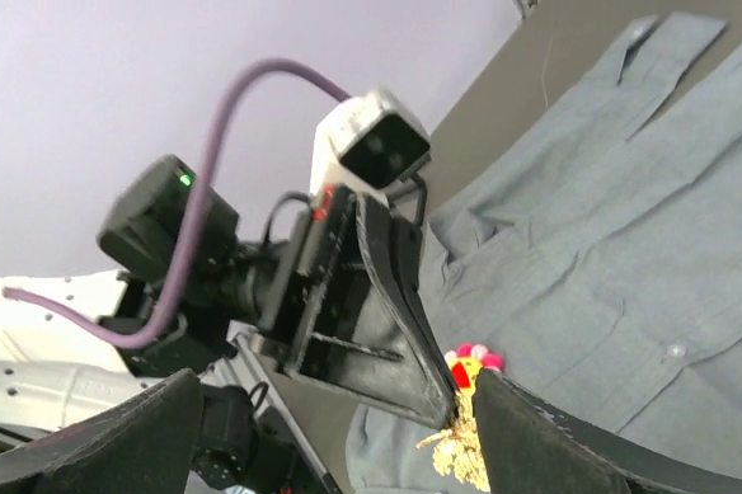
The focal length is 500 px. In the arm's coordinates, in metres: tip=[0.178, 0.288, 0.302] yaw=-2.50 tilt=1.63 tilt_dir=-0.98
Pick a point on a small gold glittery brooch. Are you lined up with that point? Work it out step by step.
Small gold glittery brooch: pixel (464, 447)
Going straight down, the gripper lands at: (472, 475)
Offset right in the picture ≈ 0.001 m
Offset up in the picture ≈ 0.009 m
Picture right, in the arm's axes = (cos(yaw), sin(yaw)) = (cos(-2.50), sin(-2.50)) = (-0.801, -0.598)
Picture up, in the arm's axes = (-sin(yaw), cos(yaw)) = (0.598, -0.801)
Move = offset right × picture right + offset up × picture up = 0.001 × (-0.801, -0.598) + 0.009 × (0.598, -0.801) = (0.005, -0.008) m
Goal = tip + move = (0.178, 0.288) + (0.005, -0.008) = (0.183, 0.280) m
Length of the move = √(0.005² + (-0.008)²) = 0.009 m
Lined up (within 0.02 m)? 0.009 < 0.02, so yes
